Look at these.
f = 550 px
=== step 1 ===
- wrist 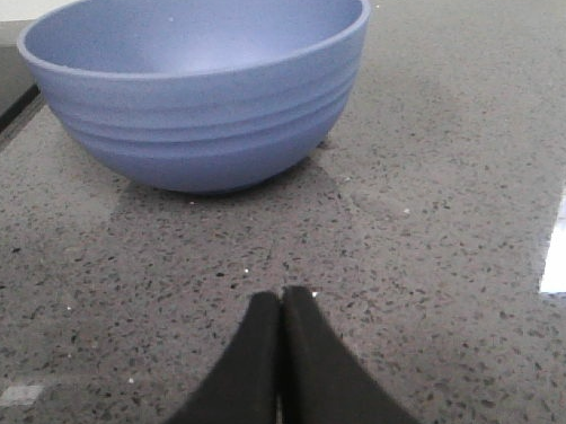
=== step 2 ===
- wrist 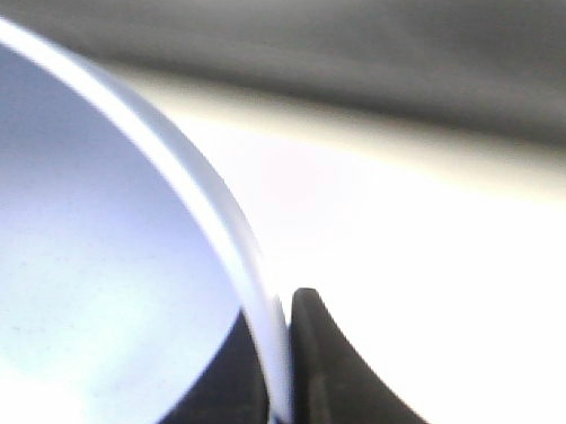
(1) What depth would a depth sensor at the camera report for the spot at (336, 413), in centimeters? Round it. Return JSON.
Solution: {"answer_cm": 7}
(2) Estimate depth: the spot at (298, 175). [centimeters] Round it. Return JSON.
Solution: {"answer_cm": 38}
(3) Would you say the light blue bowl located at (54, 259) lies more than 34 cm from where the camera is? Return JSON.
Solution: {"answer": false}
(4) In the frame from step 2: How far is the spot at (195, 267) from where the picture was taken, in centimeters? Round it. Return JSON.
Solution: {"answer_cm": 14}
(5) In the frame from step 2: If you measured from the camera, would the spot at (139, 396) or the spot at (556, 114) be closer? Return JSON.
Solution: {"answer": "spot at (139, 396)"}
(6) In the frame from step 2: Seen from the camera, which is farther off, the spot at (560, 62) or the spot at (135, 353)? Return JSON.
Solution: {"answer": "spot at (560, 62)"}
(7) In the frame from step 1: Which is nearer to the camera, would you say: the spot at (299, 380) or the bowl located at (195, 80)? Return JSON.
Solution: {"answer": "spot at (299, 380)"}
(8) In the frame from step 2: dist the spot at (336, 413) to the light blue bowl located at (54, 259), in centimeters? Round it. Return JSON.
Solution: {"answer_cm": 10}
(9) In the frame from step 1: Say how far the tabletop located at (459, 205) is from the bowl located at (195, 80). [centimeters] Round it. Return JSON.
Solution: {"answer_cm": 12}
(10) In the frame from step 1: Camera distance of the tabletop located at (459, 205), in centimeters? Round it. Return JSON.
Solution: {"answer_cm": 23}
